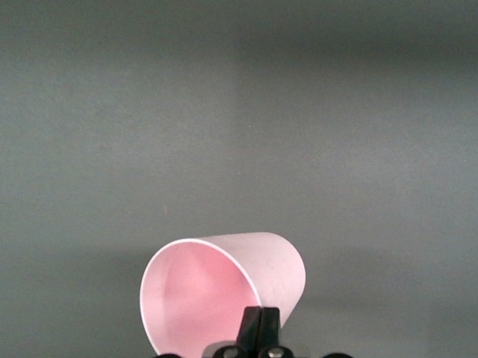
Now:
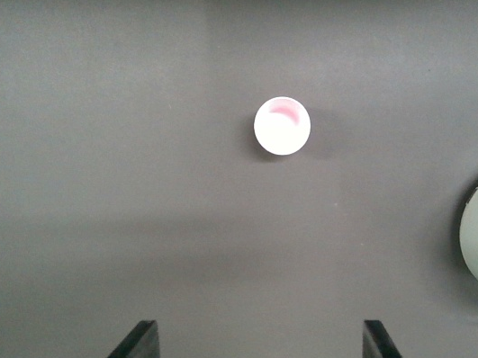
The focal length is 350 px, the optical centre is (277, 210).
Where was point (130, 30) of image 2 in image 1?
[122, 95]
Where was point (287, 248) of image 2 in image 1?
out of view
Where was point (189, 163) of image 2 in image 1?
hidden
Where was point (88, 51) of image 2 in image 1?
[58, 121]
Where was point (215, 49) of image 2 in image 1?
[244, 130]
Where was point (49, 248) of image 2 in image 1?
out of view
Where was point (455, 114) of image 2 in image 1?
out of view
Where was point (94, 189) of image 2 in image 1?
[33, 322]
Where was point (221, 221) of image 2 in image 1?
out of view
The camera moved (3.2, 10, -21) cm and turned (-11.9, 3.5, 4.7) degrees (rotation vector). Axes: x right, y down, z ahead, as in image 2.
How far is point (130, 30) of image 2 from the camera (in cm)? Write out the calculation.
In image 1: (122, 95)
Lens distortion: small
With the camera's turn undone = (122, 95) rotated by (11.9, -3.5, -4.7) degrees = (66, 18)
Parallax in x = 66 - 130 = -64 px
Pixels from centre = 66 - 277 = -211 px
Depth = (focal length · move right - pixels from centre · move ahead) / parallax = (350 · 3.2 - (-211) · (-21)) / (-64) = (1120 - 4431) / (-64) = -3311 / (-64) = 51.7 cm
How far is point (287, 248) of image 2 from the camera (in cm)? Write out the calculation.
In image 1: out of view, so can't triangulate
Estimated depth ≈ 60.8 cm
